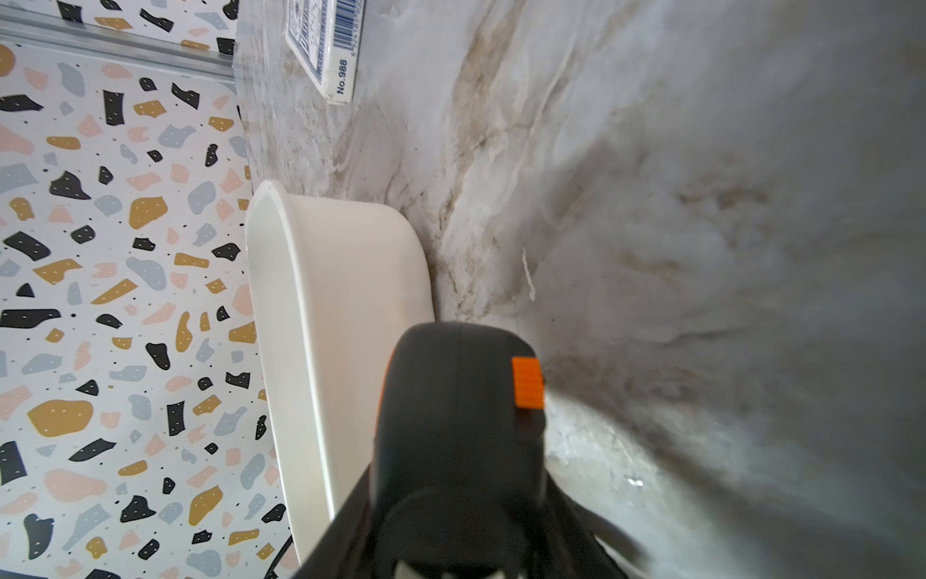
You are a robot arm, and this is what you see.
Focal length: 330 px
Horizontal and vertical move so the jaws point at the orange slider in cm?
right 1.5, up 3.8

